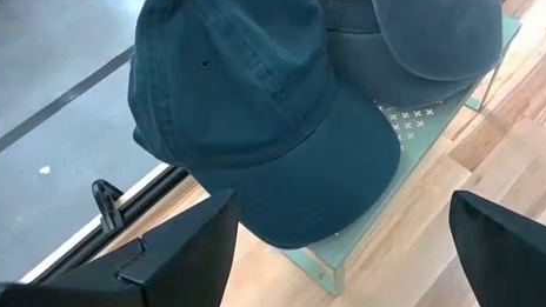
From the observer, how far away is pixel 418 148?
1.077 feet

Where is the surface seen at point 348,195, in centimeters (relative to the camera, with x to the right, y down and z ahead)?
(5.8, 3.2, 28.7)

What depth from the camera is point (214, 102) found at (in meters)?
0.27

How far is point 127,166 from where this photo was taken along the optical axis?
1609 millimetres

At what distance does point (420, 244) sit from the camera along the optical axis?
1.423ft

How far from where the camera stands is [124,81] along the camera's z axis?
1.85 m

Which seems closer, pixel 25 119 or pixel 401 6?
pixel 401 6

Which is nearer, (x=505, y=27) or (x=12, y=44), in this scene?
(x=505, y=27)

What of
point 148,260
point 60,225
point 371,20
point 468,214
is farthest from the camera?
point 60,225

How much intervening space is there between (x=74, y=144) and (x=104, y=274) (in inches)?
72.93

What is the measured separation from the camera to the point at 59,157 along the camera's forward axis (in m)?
1.71

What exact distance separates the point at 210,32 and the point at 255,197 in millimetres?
124

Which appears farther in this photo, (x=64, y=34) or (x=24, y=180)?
(x=64, y=34)

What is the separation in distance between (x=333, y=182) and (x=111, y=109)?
168.8 cm

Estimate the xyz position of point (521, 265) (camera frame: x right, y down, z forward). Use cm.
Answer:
(5.0, 2.2, 7.1)

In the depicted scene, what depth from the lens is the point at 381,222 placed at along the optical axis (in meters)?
0.46

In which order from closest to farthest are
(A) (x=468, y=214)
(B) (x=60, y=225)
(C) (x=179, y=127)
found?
(A) (x=468, y=214), (C) (x=179, y=127), (B) (x=60, y=225)

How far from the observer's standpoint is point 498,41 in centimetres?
32.7

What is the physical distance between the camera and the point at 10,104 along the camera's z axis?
6.311ft

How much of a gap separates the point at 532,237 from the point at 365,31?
29.9 cm

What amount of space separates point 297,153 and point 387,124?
0.294 feet

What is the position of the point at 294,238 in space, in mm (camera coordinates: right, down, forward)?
(17, 65, 293)

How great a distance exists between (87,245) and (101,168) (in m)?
1.22
